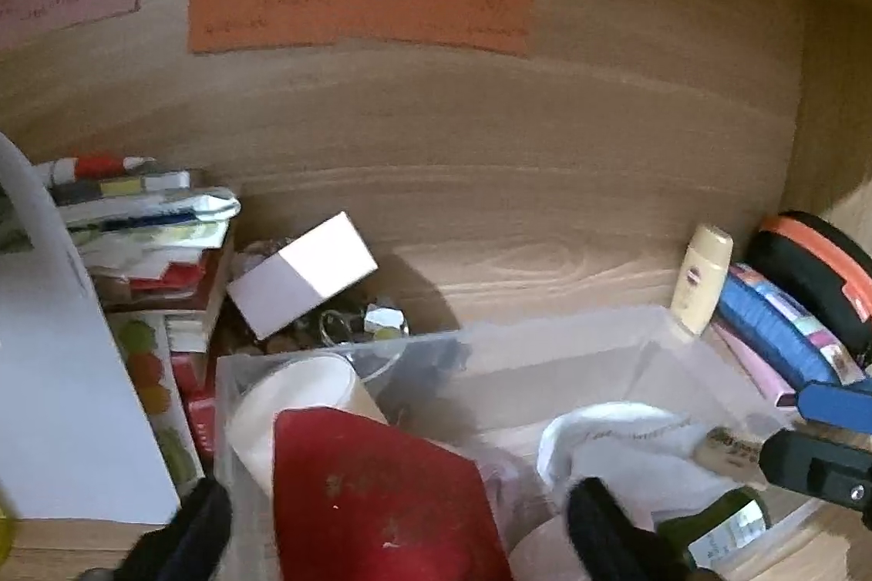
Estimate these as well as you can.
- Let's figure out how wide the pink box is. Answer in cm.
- Approximately 3.5 centimeters.
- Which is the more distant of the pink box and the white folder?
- The pink box.
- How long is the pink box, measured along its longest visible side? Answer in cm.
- Approximately 7.0 centimeters.
